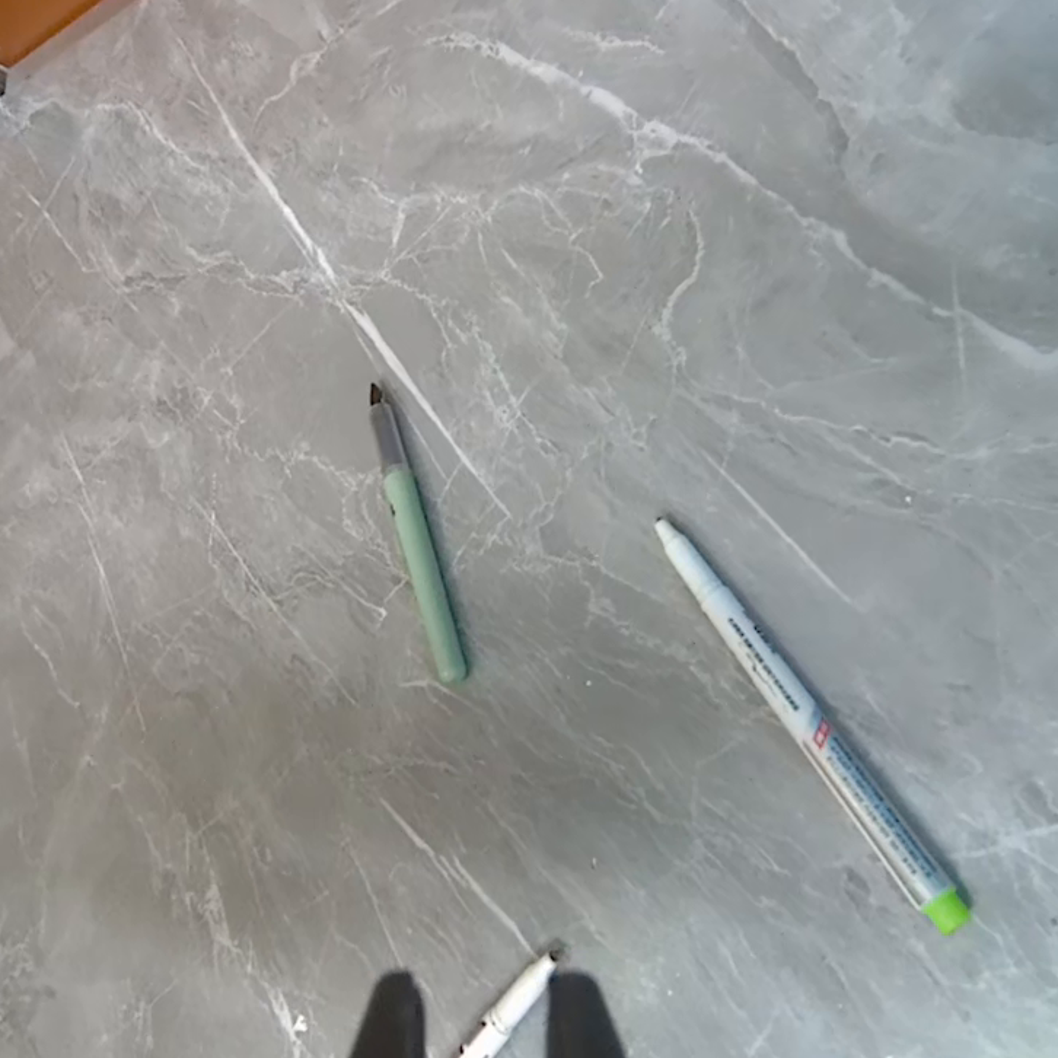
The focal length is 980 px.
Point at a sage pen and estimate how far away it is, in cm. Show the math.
Position in the image: (383, 416)
Opposite edges: (371, 386), (455, 683)
Span in pixels = sqrt((455 - 371)**2 + (683 - 386)**2) = 309 px
Actual span ~ 12.1 cm
Depth = focal length * actual span / span in pixels = 980 * 12.1 / 309 = 38.4 cm
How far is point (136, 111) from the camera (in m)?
0.579
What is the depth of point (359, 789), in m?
0.383
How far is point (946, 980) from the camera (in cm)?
24.7
